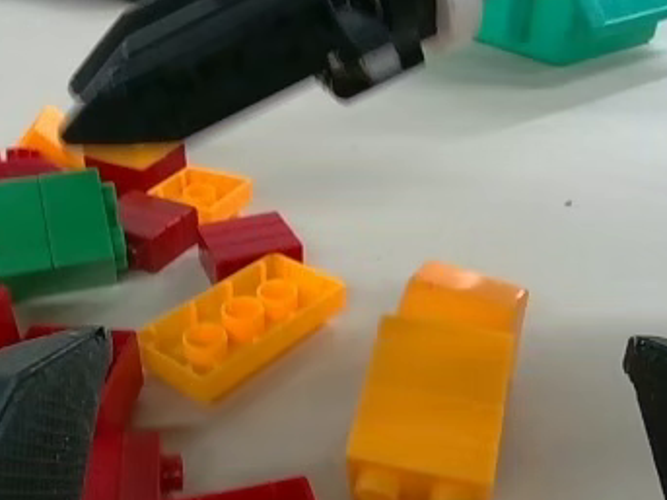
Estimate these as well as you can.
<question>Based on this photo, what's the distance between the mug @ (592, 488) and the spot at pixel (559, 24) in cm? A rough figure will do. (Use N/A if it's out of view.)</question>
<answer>N/A</answer>
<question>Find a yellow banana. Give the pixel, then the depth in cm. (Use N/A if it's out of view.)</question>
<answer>N/A</answer>
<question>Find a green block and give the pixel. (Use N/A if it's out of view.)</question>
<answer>(55, 224)</answer>
